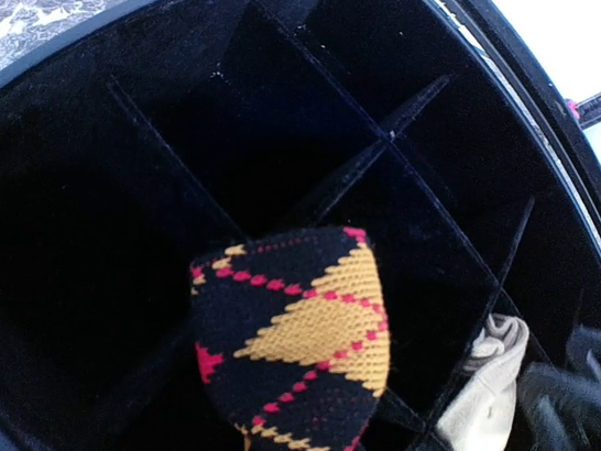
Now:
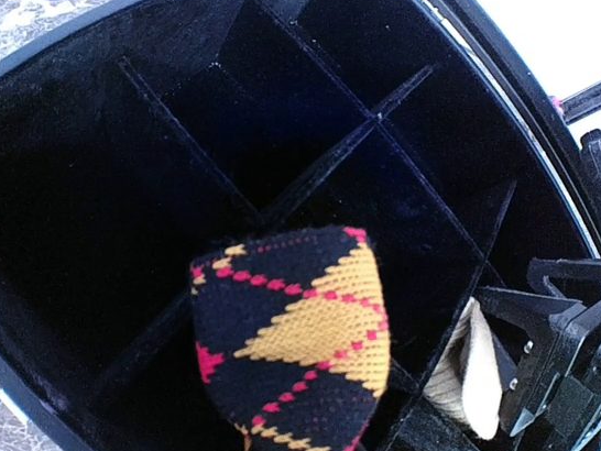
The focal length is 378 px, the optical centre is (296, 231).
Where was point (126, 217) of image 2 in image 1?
[121, 242]
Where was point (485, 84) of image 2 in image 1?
[505, 96]
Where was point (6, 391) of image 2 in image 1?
out of view
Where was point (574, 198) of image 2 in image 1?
[593, 218]
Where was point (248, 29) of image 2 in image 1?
[250, 38]
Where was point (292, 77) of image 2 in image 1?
[298, 91]
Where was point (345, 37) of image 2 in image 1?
[355, 44]
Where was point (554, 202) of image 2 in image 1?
[572, 222]
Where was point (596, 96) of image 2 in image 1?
out of view
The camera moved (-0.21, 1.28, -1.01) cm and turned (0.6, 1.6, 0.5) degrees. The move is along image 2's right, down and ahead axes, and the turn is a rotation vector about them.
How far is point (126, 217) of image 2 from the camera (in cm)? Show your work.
Same point in image 1: (121, 242)
Lens distortion: too large to triangulate
Depth by eye: about 15.3 cm
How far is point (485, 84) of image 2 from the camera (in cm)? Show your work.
Same point in image 1: (505, 96)
Lens distortion: too large to triangulate
Depth by eye: about 18.2 cm
